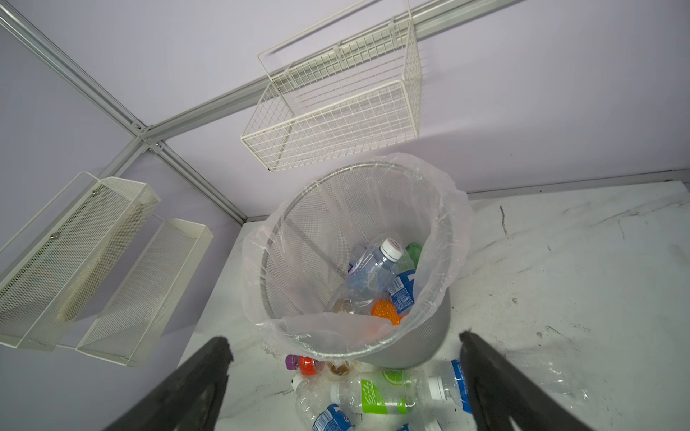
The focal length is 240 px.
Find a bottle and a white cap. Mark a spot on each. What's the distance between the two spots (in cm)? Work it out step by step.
Bottle: at (379, 392), depth: about 39.9 cm
White cap: at (391, 249), depth: about 37.0 cm
Difference across the image: about 22.6 cm
Depth difference = 39.9 - 37.0 = 2.9 cm
Straight-line distance = sqrt(difference across the image^2 + depth difference^2) = sqrt(22.6^2 + 2.9^2) = 22.8 cm
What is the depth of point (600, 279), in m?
0.405
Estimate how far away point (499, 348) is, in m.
0.410
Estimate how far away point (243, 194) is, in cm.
84.7
